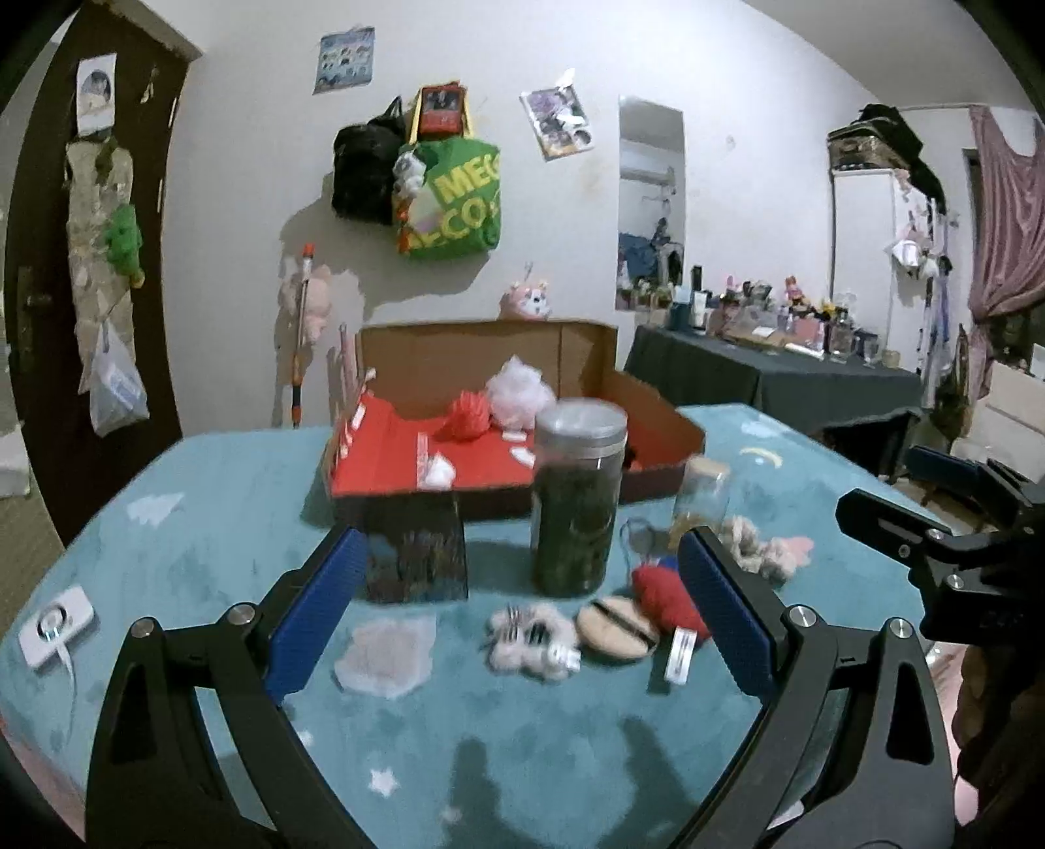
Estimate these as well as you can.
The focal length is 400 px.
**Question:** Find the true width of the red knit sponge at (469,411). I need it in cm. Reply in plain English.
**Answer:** It's about 5.1 centimeters across.

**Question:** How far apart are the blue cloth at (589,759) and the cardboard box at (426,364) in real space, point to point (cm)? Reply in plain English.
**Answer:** Somewhere around 49.7 centimeters.

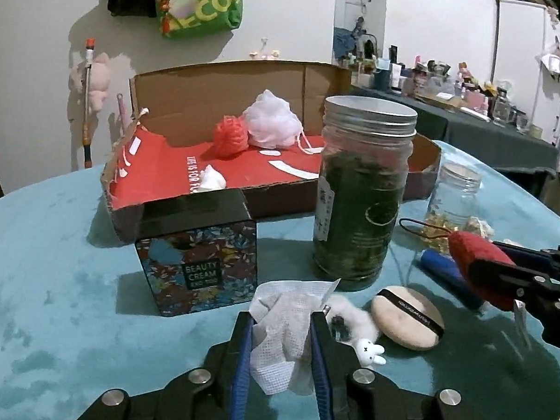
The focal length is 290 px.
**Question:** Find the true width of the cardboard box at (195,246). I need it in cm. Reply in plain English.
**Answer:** It's about 6.7 centimeters across.

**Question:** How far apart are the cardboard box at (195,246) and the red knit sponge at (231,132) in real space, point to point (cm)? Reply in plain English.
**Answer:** Somewhere around 25.9 centimeters.

